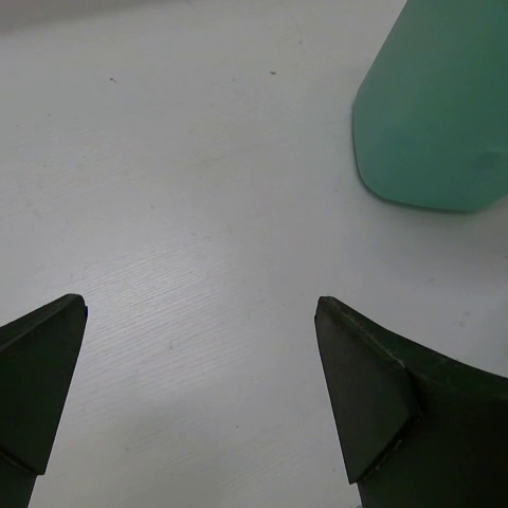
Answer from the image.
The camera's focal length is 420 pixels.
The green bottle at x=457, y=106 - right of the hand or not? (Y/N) Y
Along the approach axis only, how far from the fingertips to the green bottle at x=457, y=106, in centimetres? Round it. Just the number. 23
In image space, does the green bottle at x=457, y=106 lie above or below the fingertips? above
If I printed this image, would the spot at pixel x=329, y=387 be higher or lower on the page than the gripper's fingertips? lower
